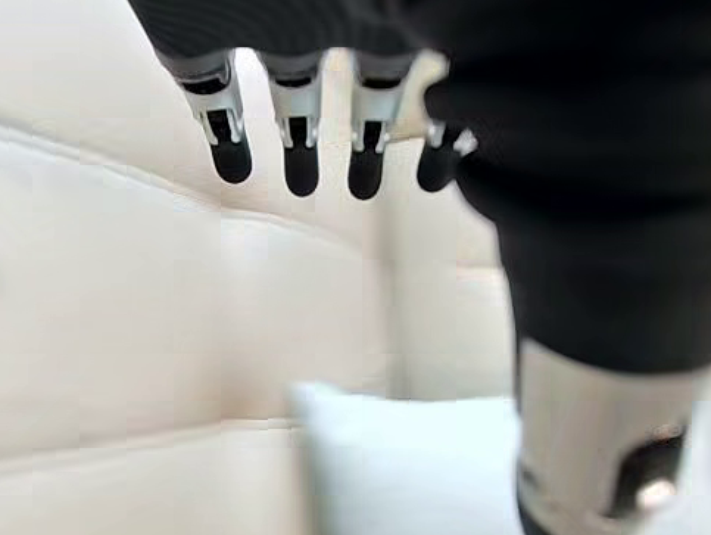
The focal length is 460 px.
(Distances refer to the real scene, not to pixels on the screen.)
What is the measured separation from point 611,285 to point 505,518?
1.197 ft

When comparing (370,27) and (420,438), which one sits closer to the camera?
(370,27)

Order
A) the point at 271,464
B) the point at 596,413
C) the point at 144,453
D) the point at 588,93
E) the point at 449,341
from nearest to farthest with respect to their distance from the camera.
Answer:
the point at 588,93
the point at 596,413
the point at 144,453
the point at 271,464
the point at 449,341

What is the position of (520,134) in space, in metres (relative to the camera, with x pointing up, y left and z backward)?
(0.016, -0.020, -0.055)

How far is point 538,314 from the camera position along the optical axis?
0.226 ft

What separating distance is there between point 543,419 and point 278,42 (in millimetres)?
82

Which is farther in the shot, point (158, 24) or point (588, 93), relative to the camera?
point (158, 24)

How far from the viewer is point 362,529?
0.375 m

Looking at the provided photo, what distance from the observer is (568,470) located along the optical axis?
0.080m

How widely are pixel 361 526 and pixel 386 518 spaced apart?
0.023 metres

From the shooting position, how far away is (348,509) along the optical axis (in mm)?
380

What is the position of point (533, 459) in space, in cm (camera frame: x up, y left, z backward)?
(-3.5, -3.3, -8.5)

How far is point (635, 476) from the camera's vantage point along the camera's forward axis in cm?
7.5

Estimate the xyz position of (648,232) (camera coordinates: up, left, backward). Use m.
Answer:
(0.004, -0.034, -0.053)

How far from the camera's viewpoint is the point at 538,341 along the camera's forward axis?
0.236ft

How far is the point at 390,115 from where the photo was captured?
15.1cm

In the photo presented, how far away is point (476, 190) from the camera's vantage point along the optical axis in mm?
65

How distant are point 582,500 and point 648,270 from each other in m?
0.049

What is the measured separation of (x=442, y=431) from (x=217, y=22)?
37.4cm

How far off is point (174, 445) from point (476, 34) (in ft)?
0.977

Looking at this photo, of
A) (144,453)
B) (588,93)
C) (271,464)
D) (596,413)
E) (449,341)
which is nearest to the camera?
(588,93)

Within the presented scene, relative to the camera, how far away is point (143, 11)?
0.083 meters
